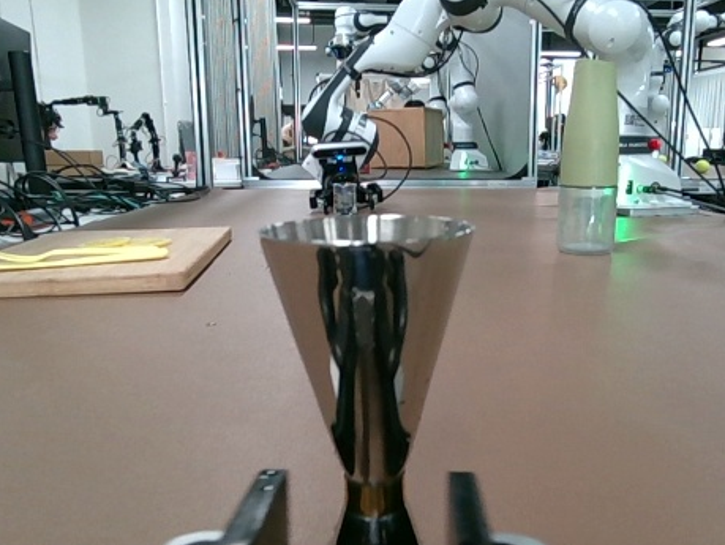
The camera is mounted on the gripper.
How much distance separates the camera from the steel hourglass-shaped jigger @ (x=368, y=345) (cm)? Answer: 12.6
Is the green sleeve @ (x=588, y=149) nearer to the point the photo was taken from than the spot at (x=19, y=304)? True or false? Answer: false
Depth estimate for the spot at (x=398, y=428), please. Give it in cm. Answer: 13.3
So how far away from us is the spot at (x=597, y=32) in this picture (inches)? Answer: 41.6
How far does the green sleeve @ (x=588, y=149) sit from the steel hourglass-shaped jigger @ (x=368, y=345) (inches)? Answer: 26.8
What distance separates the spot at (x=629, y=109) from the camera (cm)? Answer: 113.9
